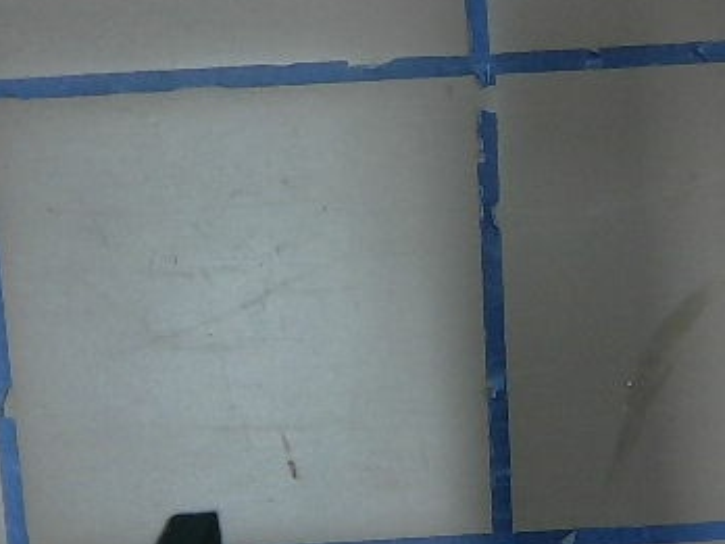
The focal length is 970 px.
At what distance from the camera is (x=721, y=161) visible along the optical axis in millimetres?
449

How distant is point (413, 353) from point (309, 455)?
73mm

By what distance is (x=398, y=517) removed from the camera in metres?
0.494

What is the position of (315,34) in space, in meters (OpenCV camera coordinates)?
(-0.022, -0.111, 0.447)

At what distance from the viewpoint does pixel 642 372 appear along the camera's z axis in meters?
0.472

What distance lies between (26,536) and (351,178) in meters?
0.242

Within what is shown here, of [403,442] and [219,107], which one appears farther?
[403,442]

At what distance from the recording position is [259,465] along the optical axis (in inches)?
19.36

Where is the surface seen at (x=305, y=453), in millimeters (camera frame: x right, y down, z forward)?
(-28, 89, 489)

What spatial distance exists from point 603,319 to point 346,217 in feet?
0.440

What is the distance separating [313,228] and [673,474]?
0.217 meters

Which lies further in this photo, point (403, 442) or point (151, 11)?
point (403, 442)

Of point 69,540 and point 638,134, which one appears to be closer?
point 638,134

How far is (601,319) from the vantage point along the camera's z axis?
18.42 inches

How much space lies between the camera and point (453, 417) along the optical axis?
48.2 centimetres

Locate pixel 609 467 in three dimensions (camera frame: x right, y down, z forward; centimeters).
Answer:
(12.3, 9.7, 48.3)

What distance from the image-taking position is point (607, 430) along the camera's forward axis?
479 millimetres

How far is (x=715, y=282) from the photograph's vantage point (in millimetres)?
461

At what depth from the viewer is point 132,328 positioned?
18.92 inches

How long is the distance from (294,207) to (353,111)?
0.054 metres

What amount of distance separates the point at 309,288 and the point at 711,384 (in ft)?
0.666
